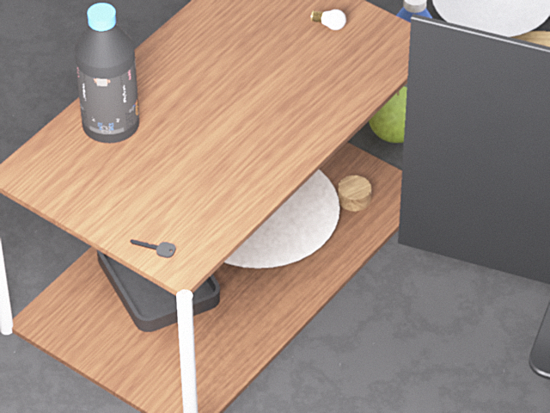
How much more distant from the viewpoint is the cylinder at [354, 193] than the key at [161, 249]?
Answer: 0.38 metres
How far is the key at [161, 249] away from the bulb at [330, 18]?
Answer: 0.41 metres
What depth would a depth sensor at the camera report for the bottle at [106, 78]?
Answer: 2.35 metres
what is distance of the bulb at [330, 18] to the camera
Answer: 2.54 metres
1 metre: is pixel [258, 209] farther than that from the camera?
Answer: yes
